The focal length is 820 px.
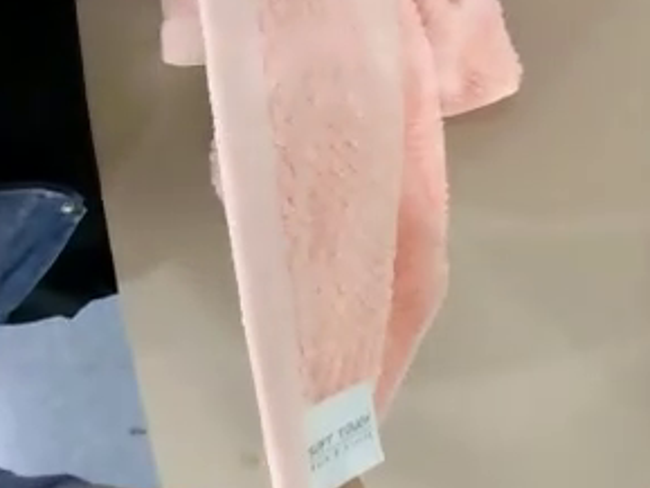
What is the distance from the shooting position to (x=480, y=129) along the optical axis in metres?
0.591

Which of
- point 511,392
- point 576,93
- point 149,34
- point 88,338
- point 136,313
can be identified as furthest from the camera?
point 88,338

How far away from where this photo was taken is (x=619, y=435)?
0.595 m

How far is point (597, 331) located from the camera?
23.11 inches

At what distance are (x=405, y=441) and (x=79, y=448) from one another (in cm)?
150.6

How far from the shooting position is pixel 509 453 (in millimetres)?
630

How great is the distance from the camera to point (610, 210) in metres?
0.566

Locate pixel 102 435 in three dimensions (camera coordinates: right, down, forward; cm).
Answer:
(-55.3, 45.9, 191.6)

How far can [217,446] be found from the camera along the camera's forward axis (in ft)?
2.389

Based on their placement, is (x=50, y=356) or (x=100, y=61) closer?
(x=100, y=61)

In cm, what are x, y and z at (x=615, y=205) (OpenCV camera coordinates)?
(20.9, -2.9, 56.5)

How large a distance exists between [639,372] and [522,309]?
0.337ft

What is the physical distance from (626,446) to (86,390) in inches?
61.17

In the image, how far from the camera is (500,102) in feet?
1.912

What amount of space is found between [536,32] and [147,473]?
5.305 feet

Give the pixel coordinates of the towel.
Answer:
[325, 115]

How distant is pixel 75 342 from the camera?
1884 millimetres

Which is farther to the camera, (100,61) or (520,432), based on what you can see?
(100,61)
